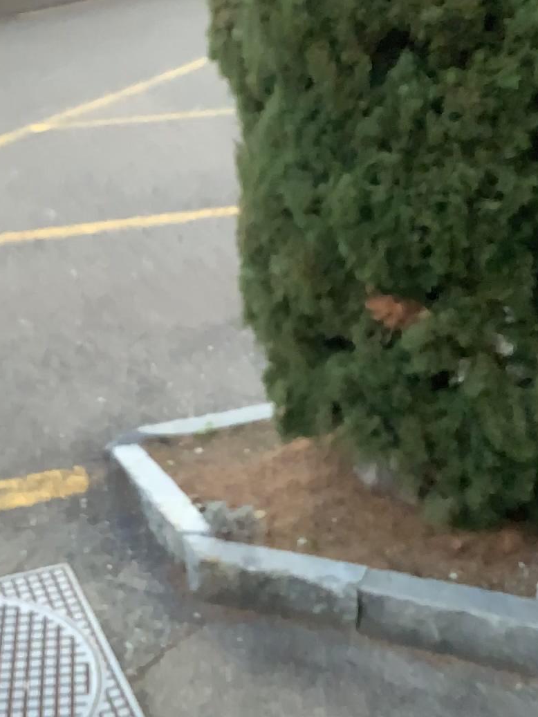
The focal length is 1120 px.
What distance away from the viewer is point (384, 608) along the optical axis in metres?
2.29

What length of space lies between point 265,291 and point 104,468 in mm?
846

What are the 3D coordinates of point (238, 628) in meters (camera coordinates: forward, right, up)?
(2.33, -0.06, -0.55)

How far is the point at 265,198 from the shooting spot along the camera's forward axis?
2.22m

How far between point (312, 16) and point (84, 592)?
1.33m

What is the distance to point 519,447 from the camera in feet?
7.61

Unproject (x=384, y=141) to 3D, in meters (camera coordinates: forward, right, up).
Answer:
(1.97, 0.20, 0.38)

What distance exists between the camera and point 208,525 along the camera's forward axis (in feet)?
8.27

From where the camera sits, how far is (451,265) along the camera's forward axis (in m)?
2.10

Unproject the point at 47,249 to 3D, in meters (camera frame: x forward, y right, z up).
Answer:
(4.69, -0.94, 0.46)

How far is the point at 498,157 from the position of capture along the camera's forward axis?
1.96 m

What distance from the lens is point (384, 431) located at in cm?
234

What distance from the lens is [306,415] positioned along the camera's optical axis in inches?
95.2

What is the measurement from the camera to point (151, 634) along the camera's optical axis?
2.33 m
